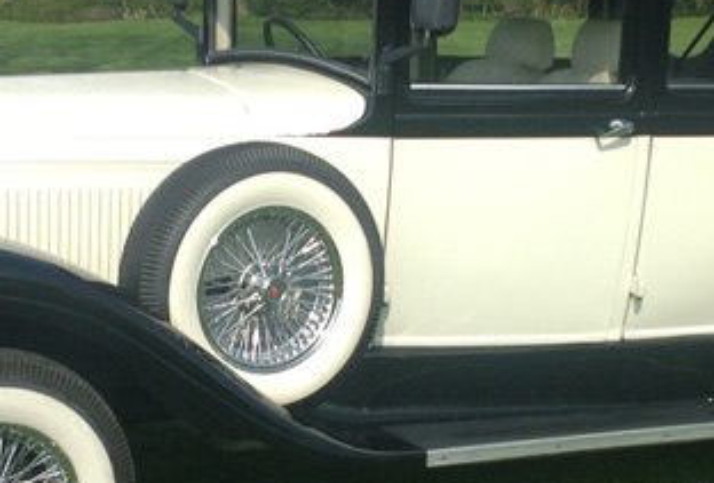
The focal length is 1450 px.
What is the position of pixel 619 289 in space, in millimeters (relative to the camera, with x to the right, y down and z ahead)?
(904, 165, 5000)

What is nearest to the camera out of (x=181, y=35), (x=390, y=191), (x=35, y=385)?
(x=35, y=385)

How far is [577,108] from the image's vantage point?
4.79m

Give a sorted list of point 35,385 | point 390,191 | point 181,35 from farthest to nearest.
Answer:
1. point 181,35
2. point 390,191
3. point 35,385

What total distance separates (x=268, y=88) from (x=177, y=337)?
109 cm

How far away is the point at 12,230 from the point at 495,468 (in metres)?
2.11

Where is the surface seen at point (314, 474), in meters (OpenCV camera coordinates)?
(-0.15, 0.85, 5.29)

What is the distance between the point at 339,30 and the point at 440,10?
57cm

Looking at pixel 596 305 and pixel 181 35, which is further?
pixel 181 35

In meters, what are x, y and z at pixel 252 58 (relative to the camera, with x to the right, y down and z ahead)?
(-0.39, -0.68, 5.40)

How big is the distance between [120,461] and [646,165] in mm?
2036

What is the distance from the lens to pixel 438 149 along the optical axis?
4676mm

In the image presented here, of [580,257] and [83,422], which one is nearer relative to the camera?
[83,422]

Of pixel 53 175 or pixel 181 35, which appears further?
pixel 181 35

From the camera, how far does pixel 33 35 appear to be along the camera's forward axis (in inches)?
929

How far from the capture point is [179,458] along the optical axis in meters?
5.42

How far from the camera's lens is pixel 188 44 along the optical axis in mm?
21920

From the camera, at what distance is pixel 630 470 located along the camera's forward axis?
5585 mm

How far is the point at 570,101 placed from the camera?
15.7ft

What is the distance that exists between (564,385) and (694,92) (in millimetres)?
1094

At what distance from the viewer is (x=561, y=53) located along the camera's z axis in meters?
5.04

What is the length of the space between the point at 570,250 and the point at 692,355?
0.64m

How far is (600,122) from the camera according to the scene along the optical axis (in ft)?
15.8
